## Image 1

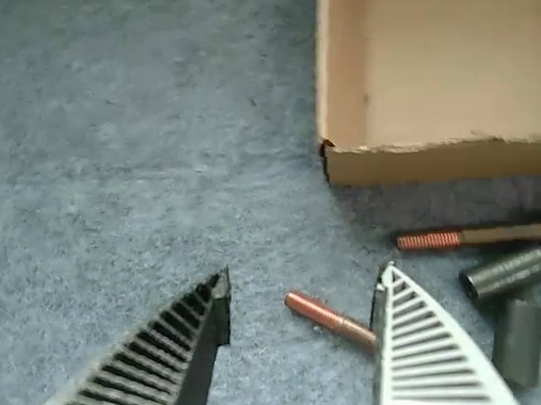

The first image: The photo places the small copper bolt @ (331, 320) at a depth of twenty-two centimetres.
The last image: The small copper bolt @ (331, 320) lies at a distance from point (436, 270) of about six centimetres.
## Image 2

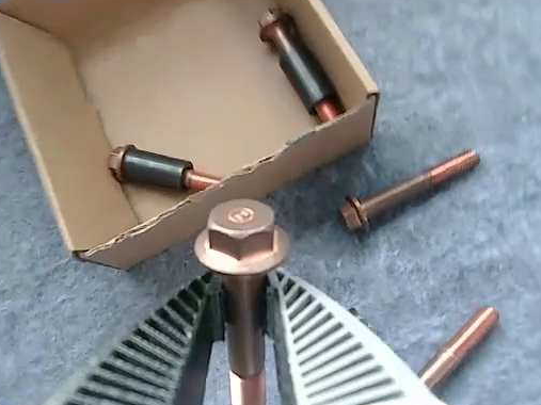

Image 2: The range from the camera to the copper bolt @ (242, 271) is eleven centimetres.
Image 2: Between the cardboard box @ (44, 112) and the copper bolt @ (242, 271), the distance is eighteen centimetres.
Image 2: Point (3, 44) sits twenty-four centimetres from the camera.
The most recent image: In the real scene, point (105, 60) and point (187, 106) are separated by six centimetres, point to point.
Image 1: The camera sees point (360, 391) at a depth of twenty-two centimetres.
